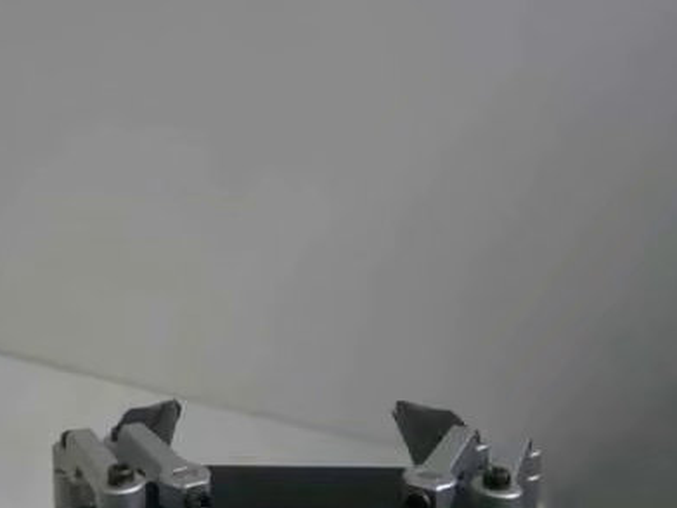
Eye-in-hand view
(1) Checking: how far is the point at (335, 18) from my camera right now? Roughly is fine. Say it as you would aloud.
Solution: Five hundred twenty-nine millimetres
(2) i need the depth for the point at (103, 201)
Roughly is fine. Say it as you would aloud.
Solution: Five hundred fifty-seven millimetres
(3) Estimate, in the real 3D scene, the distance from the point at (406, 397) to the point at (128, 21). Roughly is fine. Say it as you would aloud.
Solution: Four hundred fifty-three millimetres
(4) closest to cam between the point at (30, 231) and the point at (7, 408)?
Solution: The point at (7, 408)
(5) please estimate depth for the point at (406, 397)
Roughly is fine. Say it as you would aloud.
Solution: Five hundred seventy-nine millimetres
